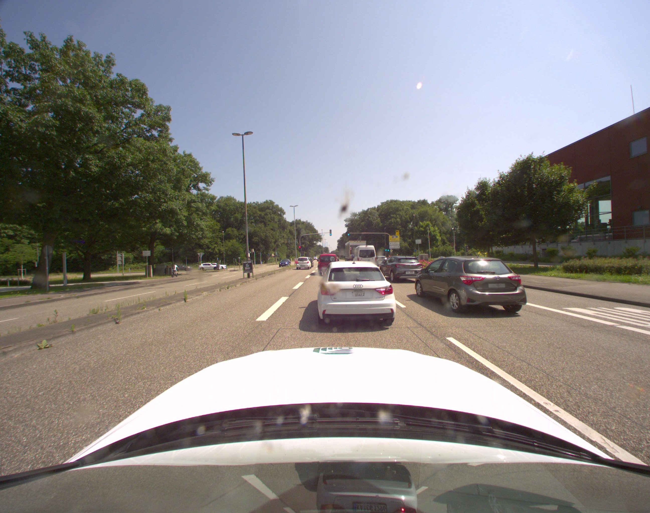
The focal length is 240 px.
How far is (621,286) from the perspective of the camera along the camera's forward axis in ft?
30.8

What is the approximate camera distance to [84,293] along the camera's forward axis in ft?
46.9

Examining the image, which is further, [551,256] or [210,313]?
[551,256]

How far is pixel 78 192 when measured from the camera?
15984 millimetres

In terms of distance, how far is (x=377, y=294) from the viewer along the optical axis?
4996 mm

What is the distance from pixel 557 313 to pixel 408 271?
756cm

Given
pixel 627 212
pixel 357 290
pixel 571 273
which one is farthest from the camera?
pixel 627 212

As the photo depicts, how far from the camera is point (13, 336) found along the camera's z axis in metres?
4.56

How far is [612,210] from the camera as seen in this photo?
22034 mm

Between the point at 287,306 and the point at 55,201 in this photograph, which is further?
the point at 55,201

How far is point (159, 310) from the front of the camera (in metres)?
7.08

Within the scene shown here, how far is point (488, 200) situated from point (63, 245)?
41997 millimetres

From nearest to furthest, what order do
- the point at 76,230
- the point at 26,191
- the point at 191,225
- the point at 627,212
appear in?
1. the point at 26,191
2. the point at 76,230
3. the point at 627,212
4. the point at 191,225

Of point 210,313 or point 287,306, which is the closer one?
point 210,313

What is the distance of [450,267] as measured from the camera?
24.3 feet

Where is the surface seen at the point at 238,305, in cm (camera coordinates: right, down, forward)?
(-294, 160, 787)

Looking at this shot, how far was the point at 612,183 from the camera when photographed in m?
22.0

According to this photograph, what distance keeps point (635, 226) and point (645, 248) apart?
3.24 metres

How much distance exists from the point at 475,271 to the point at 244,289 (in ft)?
31.3

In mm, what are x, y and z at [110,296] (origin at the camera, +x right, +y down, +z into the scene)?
(-11907, 2218, 13239)

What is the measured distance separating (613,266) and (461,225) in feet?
41.4

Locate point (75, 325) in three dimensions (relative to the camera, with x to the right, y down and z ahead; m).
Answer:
(-4.99, 1.37, 4.78)

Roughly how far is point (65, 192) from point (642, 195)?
42498mm
